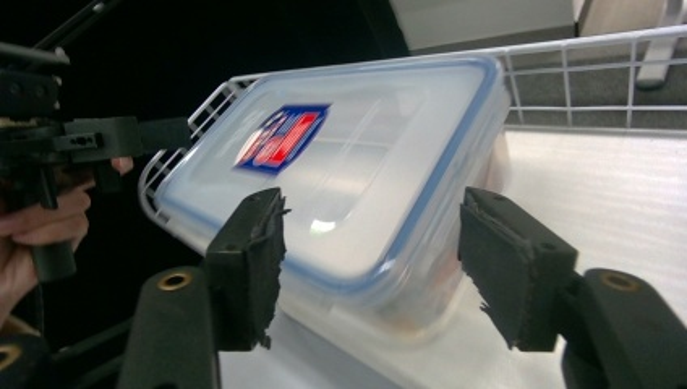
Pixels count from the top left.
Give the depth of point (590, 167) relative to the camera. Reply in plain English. The depth is 37.7 centimetres.
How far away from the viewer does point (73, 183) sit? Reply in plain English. Roughly 25.4 centimetres from the viewpoint.
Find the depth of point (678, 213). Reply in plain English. Its depth is about 31.4 centimetres.
